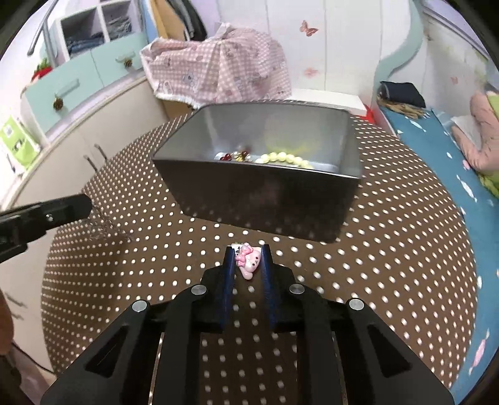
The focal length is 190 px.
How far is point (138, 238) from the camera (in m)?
0.171
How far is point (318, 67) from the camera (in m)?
1.058
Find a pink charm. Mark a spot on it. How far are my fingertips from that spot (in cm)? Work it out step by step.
Where the fingertips would meet: pixel (247, 260), depth: about 12.9 cm
Pink charm: pixel (248, 256), depth: about 13.4 cm
Ahead = object depth - fingertip depth = 13.4 - 12.9 = 0.5 cm
Right of the fingertips: about 0.1 cm
Down from the fingertips: about -0.2 cm
Distance = sqrt(ahead^2 + right^2 + down^2) = sqrt(0.5^2 + 0.1^2 + (-0.2)^2) = 0.5 cm
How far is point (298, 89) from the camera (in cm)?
121.9
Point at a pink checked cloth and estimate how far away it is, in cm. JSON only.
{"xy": [239, 64], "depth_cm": 68.6}
